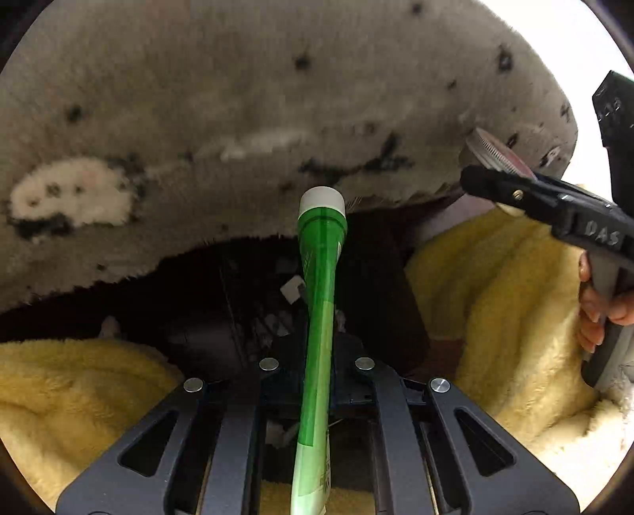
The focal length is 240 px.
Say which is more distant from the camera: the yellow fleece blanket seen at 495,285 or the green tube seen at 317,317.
Between the yellow fleece blanket seen at 495,285 and the green tube seen at 317,317, the more distant from the lens is the yellow fleece blanket.
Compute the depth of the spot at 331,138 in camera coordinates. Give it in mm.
The spot at 331,138 appears at a camera distance of 129mm.
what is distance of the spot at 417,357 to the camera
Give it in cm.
The spot at 417,357 has a depth from the camera of 24.3cm.
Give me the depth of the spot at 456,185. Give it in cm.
The distance from the camera to the spot at 456,185 is 24.7cm.
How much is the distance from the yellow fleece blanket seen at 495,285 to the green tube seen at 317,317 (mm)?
The vector from the yellow fleece blanket seen at 495,285 to the green tube seen at 317,317 has a length of 248mm.
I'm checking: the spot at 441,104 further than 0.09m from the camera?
Yes
